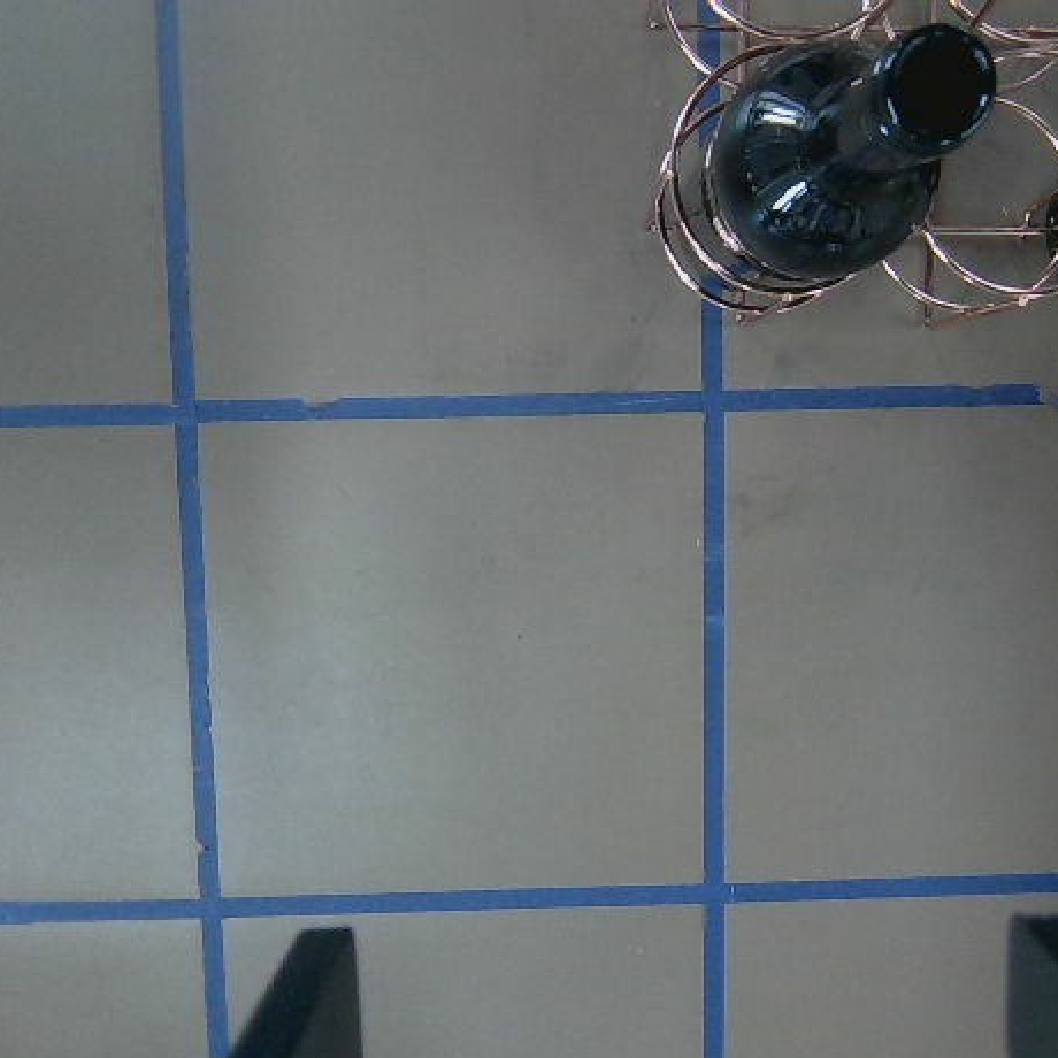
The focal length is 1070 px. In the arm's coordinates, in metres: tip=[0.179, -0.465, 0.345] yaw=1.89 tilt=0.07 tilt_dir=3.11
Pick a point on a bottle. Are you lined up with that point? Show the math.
Bottle: at (829, 148)
Spot straight below the gripper: (606, 642)
Offset right in the picture ≈ 0.060 m
Offset up in the picture ≈ 0.163 m
Picture right, in the arm's axes = (cos(yaw), sin(yaw)) = (cos(1.89), sin(1.89)) = (-0.314, 0.949)
Picture up, in the arm's axes = (-sin(yaw), cos(yaw)) = (-0.949, -0.314)
Move = offset right × picture right + offset up × picture up = 0.060 × (-0.314, 0.949) + 0.163 × (-0.949, -0.314) = (-0.174, 0.006) m
Target = tip + move = (0.179, -0.465) + (-0.174, 0.006) = (0.005, -0.459) m
Length of the move = √((-0.174)² + 0.006²) = 0.174 m
Lined up (within 0.02 m)? 0.174 ≥ 0.02, so no
